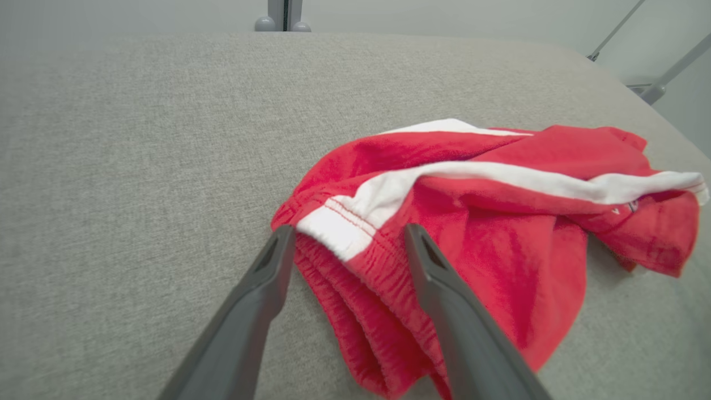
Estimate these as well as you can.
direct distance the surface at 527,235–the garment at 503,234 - 0.4in
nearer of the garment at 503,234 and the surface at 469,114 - the garment at 503,234
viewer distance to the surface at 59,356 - 3.8in
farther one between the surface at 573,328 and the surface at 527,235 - the surface at 573,328
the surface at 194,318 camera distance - 4.5in
